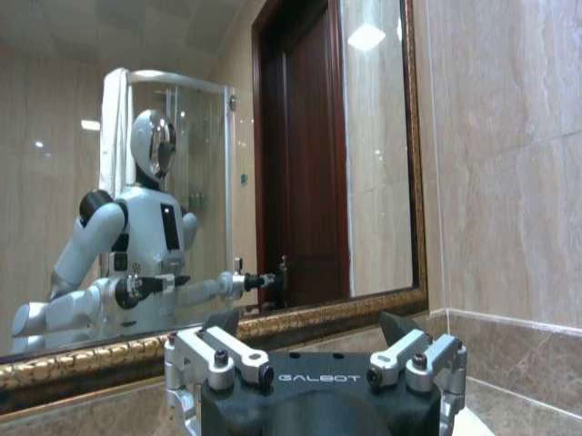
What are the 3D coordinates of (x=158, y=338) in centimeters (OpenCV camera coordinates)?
(-18.9, 12.4, 41.2)

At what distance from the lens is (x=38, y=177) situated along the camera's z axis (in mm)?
2151

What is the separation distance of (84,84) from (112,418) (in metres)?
2.69

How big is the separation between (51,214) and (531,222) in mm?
2735

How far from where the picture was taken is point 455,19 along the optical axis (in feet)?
2.58

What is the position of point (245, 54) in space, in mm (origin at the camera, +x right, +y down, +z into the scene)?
(-320, -802, 1939)

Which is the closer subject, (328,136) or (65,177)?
(328,136)

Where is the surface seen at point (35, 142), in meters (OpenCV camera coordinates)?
(-1.901, -0.421, 2.178)

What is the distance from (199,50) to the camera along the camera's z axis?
2.44 m

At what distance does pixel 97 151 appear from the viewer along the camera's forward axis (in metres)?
2.33

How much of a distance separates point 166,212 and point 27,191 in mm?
1751

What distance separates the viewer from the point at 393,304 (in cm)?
64.7

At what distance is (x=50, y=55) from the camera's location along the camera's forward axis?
7.597 feet

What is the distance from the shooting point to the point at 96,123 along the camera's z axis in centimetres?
240.3

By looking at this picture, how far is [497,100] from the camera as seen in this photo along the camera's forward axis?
2.273 ft

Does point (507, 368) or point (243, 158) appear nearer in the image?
point (507, 368)

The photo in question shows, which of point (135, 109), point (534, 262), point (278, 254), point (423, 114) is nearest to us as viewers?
point (534, 262)

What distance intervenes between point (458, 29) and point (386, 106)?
25.3 centimetres

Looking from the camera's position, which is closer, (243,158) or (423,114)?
(423,114)

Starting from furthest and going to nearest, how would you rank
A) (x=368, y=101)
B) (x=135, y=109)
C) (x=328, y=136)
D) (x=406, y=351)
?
(x=135, y=109) > (x=328, y=136) > (x=368, y=101) > (x=406, y=351)

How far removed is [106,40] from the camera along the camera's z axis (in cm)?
229.2

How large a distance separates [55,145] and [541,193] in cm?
285.3

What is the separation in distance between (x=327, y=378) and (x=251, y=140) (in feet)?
5.80
